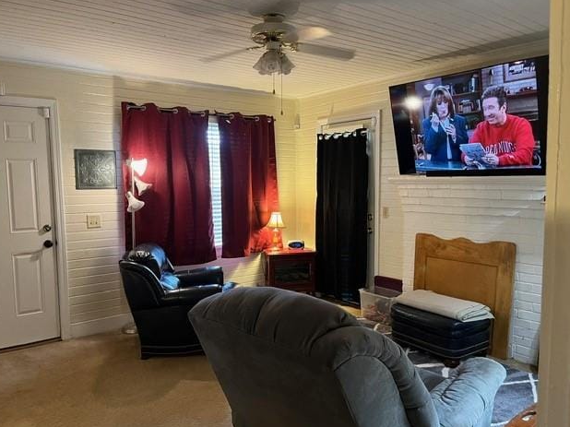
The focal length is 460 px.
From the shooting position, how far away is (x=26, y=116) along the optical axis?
3.82 m

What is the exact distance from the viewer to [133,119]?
4.31 meters

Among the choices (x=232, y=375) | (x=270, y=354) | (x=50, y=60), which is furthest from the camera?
(x=50, y=60)

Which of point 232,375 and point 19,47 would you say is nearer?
point 232,375

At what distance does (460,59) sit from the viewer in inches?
152

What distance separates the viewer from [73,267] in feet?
13.5

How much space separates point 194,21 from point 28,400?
2.63m

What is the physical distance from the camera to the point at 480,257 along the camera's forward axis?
366cm

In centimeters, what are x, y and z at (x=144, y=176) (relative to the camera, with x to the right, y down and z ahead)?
(-134, -35, 439)

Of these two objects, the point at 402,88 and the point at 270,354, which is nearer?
the point at 270,354

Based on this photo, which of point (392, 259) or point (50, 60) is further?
point (392, 259)

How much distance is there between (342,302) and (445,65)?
2557 mm

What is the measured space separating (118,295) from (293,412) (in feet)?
10.7

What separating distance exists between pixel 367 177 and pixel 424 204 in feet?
2.71

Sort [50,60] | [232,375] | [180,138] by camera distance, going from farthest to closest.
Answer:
[180,138], [50,60], [232,375]

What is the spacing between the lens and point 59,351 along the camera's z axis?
3813 millimetres

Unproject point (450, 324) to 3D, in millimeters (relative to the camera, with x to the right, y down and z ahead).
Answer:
(1174, 785, 3285)

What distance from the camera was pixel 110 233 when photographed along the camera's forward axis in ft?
14.1

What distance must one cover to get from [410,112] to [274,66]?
1.53 m

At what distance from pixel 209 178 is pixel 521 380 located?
327 cm

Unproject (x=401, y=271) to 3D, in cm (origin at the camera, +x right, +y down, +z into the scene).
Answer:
(114, 57, 452)

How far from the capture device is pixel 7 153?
3.76 metres

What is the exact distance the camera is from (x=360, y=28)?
3013 mm
